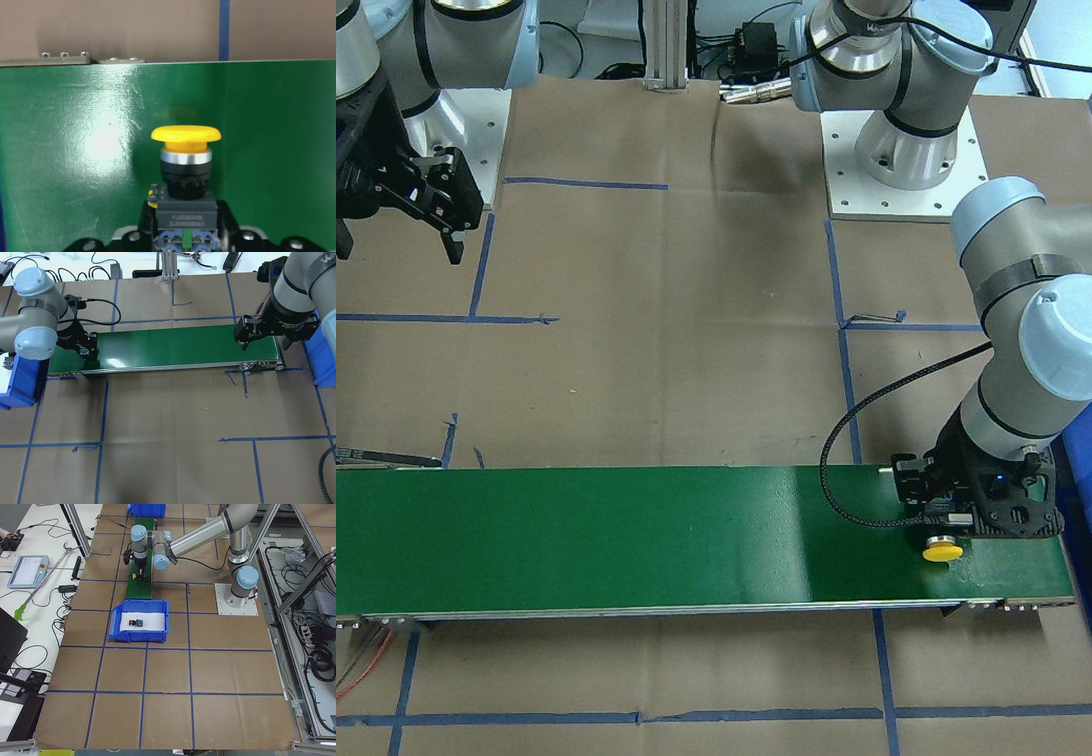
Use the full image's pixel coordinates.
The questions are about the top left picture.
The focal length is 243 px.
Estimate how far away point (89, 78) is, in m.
0.176
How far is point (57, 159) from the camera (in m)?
0.184
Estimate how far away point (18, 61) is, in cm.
17.2
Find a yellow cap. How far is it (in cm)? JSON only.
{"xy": [186, 134], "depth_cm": 14.0}
